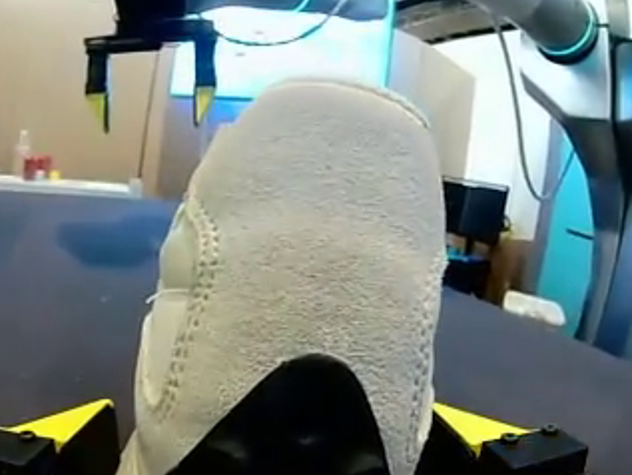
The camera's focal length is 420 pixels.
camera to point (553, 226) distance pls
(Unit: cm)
Close to 228.3 centimeters.

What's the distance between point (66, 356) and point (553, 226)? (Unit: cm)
They're about 263.0 centimeters apart.

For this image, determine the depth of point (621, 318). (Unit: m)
It's 0.550 meters away.

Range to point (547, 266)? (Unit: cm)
Point (547, 266) sits about 230.7 centimeters away.

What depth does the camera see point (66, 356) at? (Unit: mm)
I'd say 184 millimeters.

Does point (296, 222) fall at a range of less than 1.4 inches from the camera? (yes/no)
no

